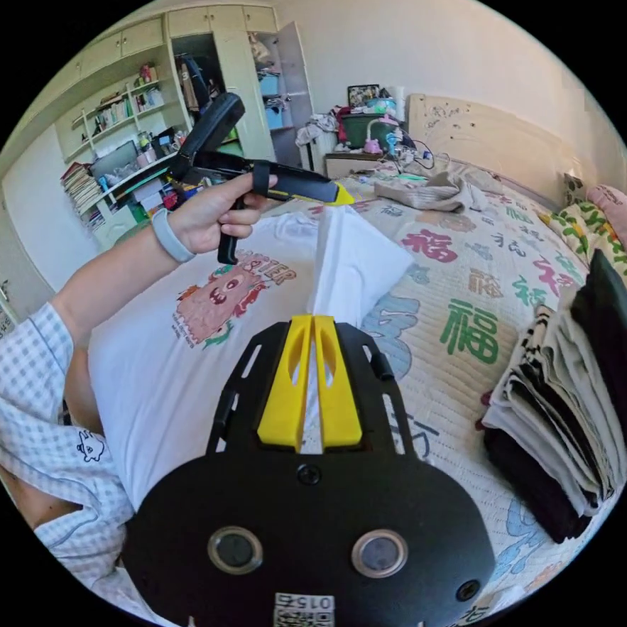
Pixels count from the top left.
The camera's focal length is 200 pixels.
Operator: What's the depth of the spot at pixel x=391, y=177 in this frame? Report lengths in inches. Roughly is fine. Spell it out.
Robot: Thirty-two inches
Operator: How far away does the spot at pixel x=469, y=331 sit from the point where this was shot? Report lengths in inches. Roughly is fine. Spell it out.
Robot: Nine inches
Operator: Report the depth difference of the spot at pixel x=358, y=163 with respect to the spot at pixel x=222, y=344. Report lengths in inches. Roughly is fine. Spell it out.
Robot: Thirty-eight inches
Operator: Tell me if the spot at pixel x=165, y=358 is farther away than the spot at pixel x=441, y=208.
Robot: No
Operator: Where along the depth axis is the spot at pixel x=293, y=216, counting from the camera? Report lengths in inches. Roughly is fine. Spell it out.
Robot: Twenty-one inches
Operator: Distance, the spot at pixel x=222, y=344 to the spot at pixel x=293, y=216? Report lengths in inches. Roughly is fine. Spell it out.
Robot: Seventeen inches
